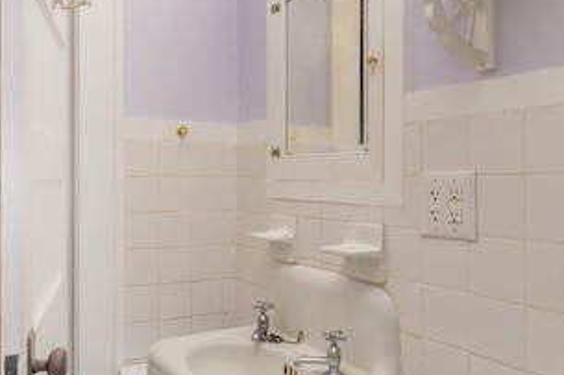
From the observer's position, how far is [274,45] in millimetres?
1484

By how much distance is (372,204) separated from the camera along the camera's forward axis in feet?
3.86

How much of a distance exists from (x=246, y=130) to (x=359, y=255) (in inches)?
25.4

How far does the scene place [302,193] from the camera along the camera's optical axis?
4.53ft

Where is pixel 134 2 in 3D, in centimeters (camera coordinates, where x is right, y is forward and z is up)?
(-45, 145, 55)

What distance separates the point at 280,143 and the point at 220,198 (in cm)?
30

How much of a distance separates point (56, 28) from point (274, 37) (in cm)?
63

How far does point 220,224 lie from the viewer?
163 centimetres

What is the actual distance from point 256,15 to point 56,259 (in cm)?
95

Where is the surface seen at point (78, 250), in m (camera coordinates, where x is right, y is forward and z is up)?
(-0.58, 1.36, -0.18)

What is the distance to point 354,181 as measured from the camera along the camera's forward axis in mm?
1230

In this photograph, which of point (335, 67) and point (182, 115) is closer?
point (335, 67)

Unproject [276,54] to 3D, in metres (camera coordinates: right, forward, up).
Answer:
(-0.03, 1.48, 0.39)

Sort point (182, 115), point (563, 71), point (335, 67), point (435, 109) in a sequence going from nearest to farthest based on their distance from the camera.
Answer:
point (563, 71), point (435, 109), point (335, 67), point (182, 115)

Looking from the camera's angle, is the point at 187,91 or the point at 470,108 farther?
the point at 187,91

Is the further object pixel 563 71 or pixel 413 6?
pixel 413 6

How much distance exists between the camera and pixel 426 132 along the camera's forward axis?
1.06m

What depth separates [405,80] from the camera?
1109 mm

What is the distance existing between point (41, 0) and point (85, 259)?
2.44 ft

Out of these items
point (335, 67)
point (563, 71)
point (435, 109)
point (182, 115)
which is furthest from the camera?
point (182, 115)

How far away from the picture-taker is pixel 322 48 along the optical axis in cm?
133

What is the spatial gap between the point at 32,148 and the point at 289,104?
812 millimetres

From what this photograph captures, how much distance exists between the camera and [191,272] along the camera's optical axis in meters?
1.57
